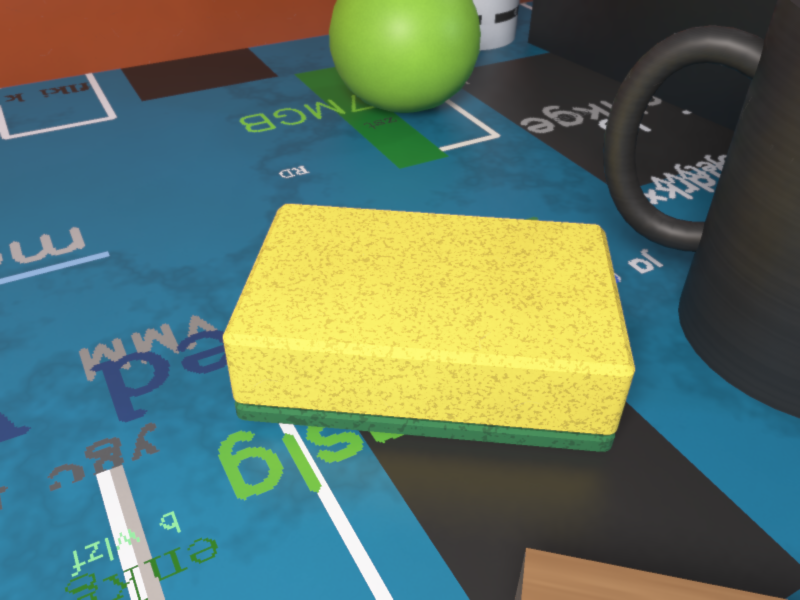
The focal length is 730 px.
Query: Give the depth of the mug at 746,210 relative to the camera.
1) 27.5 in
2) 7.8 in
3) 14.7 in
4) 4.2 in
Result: 2) 7.8 in
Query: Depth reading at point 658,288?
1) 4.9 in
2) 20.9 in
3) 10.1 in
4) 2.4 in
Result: 3) 10.1 in
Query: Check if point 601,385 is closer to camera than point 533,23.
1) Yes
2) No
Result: 1) Yes
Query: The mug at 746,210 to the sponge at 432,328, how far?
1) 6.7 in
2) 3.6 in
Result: 2) 3.6 in
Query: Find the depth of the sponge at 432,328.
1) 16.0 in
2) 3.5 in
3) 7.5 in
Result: 3) 7.5 in
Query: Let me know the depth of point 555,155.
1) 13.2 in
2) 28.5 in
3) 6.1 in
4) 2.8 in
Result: 1) 13.2 in
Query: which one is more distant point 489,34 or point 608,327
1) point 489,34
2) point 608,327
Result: 1) point 489,34
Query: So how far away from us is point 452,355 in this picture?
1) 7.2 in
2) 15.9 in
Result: 1) 7.2 in
